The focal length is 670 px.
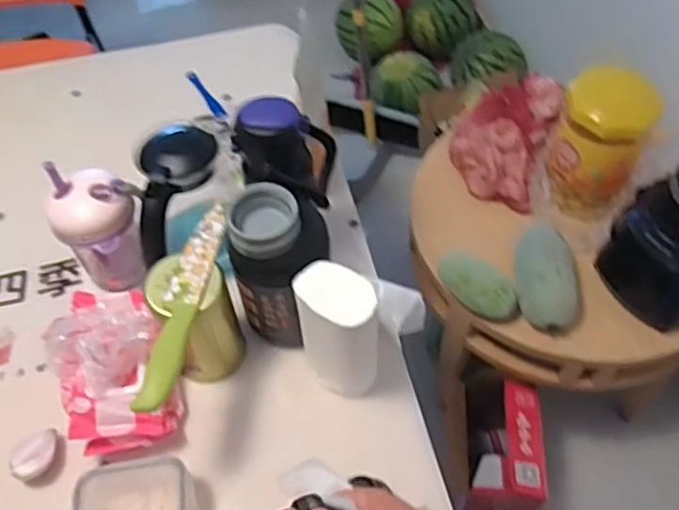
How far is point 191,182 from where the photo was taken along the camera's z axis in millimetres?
755

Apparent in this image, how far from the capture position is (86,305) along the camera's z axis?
2.538 feet

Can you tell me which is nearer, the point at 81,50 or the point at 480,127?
the point at 480,127

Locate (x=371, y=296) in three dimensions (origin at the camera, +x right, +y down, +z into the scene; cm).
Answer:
(3.1, 4.0, 63.7)

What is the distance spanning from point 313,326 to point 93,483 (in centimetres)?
26.4

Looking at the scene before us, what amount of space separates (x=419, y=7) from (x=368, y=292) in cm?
162.0

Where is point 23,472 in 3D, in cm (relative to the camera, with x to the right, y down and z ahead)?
(-32.7, 22.6, 69.2)

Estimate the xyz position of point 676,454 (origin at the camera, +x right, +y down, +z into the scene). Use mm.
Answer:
(744, 439, 1474)

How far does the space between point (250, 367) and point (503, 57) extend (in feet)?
4.642

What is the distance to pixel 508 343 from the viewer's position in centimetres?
114.6

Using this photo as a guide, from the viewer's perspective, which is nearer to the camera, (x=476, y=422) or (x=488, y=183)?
(x=488, y=183)

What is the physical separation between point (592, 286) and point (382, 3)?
1.259 metres

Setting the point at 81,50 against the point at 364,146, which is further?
the point at 81,50

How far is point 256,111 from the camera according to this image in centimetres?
70.6

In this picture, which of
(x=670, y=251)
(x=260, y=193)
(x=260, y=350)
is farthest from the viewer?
(x=670, y=251)

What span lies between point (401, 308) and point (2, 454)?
0.466 metres

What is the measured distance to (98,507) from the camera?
644 millimetres

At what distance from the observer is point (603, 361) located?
1.082 metres

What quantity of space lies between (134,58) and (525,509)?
1.061 metres

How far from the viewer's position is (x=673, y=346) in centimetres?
108.6

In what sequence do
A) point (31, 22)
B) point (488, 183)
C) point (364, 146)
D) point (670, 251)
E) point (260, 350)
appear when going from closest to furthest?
point (260, 350)
point (670, 251)
point (488, 183)
point (364, 146)
point (31, 22)

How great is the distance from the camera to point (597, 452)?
146.6 cm

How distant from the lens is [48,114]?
1061 mm
